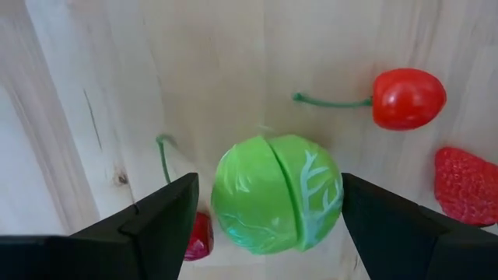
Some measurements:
The gripper tips — how far from the green ball near column 278, row 193? [cm] Around 1.9 cm, I'd say.
